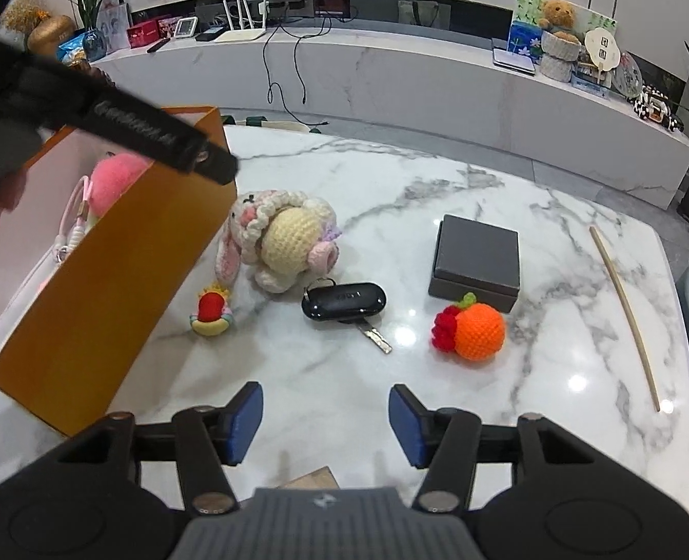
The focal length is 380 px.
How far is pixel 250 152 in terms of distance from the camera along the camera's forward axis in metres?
0.48

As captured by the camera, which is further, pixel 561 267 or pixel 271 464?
pixel 561 267

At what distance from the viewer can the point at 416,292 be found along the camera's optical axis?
328 millimetres

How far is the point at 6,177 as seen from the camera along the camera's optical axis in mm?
117

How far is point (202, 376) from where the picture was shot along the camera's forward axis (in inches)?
10.84

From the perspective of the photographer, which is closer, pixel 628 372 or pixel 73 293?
pixel 73 293

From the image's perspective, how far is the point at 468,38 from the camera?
4.223ft

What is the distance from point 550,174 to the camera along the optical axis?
1197mm

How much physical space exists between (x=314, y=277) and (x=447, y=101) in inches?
44.97

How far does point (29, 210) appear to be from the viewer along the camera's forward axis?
0.32 metres

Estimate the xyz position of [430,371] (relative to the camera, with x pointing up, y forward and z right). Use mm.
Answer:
(-68, 280, 65)

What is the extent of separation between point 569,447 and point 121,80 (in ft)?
6.87

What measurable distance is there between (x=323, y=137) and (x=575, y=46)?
1105 millimetres

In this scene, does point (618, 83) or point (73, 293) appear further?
point (618, 83)

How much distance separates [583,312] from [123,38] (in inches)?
87.62

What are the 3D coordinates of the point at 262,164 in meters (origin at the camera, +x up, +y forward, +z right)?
(0.145, 0.459, -0.101)

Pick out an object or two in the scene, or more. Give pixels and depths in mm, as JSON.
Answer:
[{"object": "thin wooden stick", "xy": [627, 310], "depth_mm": 310}, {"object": "black car key", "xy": [344, 300], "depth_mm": 294}, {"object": "grey box", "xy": [476, 264], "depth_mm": 304}, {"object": "long white counter", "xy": [386, 78], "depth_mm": 1214}, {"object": "pink plush", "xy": [114, 181], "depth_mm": 354}, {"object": "crocheted bunny", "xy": [283, 232], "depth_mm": 276}]

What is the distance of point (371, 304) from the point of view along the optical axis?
0.964 feet
